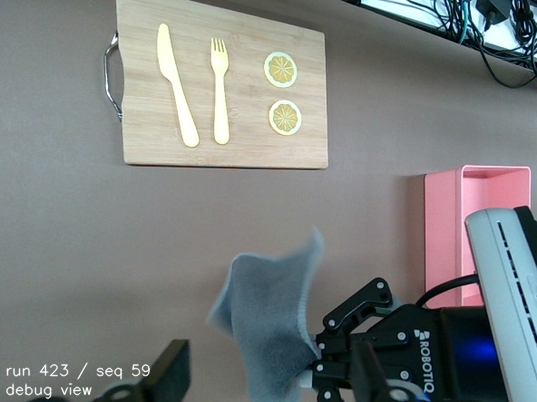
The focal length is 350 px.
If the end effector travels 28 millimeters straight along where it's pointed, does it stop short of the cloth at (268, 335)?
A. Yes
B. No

A

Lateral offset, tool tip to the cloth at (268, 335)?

Left by 5 millimeters.

